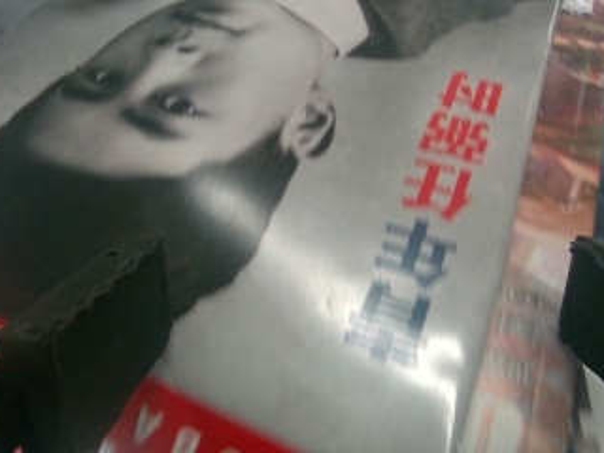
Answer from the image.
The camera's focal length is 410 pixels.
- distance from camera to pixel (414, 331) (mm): 95
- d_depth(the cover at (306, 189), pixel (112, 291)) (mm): 48
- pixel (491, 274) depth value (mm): 100
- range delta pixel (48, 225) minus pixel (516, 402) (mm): 33
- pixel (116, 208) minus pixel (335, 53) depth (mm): -34
